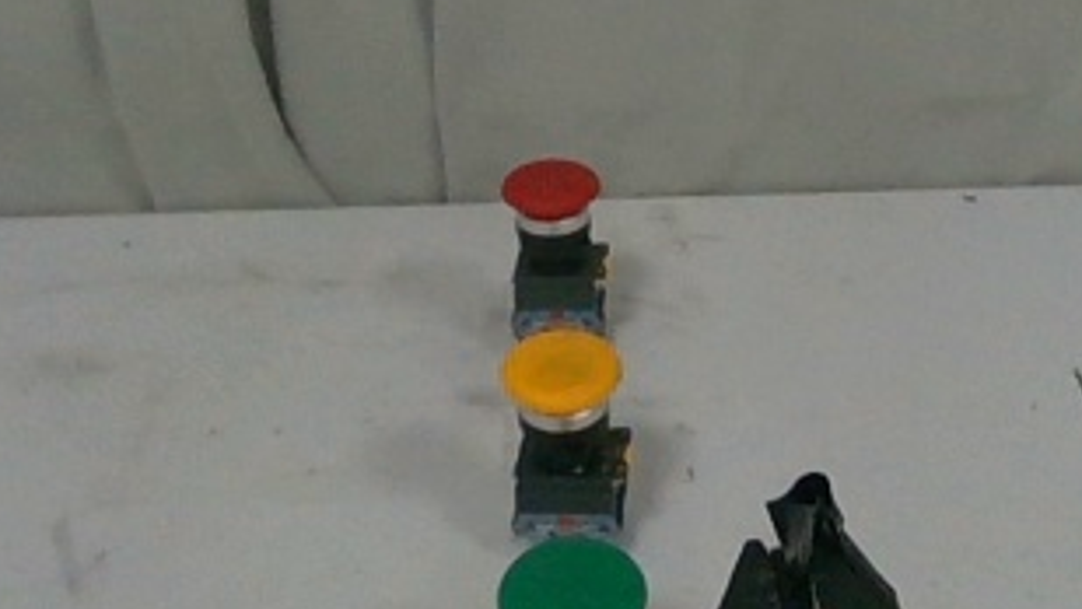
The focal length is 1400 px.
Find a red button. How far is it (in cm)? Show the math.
Location: (551, 187)
Opposite edges: (502, 190), (600, 190)
Apparent span = 600 − 502 = 98 px
Physical span ≈ 3.7 cm
Depth = focal length × physical span ÷ apparent span = 1400 × 3.7 ÷ 98 = 52.9 cm
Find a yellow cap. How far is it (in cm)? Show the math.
Location: (558, 376)
Opposite edges: (505, 374), (621, 374)
Apparent span = 621 − 505 = 116 px
Physical span ≈ 3.5 cm
Depth = focal length × physical span ÷ apparent span = 1400 × 3.5 ÷ 116 = 42.2 cm
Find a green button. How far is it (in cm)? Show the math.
Location: (572, 596)
Opposite edges: (498, 595), (646, 595)
Apparent span = 646 − 498 = 148 px
Physical span ≈ 3.7 cm
Depth = focal length × physical span ÷ apparent span = 1400 × 3.7 ÷ 148 = 35.0 cm
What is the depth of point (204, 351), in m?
0.574
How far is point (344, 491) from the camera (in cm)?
50.3
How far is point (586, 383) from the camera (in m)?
0.426
